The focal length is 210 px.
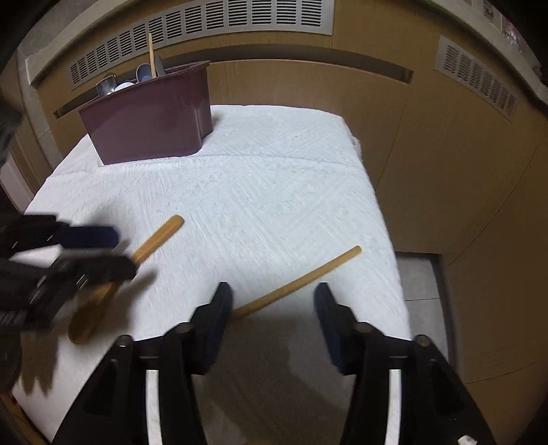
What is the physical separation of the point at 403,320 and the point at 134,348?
148 mm

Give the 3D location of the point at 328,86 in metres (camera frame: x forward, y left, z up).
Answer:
(0.268, -0.088, 0.230)

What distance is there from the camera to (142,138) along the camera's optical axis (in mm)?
184

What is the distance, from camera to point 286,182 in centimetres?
17.9

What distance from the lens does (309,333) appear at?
0.359 ft

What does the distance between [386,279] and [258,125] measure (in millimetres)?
217

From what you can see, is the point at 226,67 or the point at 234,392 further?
the point at 226,67

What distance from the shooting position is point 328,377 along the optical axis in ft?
0.30

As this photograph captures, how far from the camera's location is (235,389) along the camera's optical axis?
0.09 meters

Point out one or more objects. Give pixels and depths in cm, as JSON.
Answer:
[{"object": "wooden stick", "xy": [298, 282], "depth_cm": 12.6}, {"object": "maroon holder", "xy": [150, 119], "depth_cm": 16.9}]

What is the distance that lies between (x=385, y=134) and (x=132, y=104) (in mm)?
384

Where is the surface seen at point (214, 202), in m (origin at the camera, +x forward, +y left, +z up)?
(0.166, 0.047, 0.024)

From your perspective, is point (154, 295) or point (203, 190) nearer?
point (154, 295)

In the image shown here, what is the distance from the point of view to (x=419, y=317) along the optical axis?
524 mm

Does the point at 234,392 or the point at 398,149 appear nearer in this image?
the point at 234,392

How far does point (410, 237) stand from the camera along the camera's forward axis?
495mm

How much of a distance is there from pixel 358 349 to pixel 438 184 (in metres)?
0.47

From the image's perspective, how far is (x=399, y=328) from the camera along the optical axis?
0.10 m
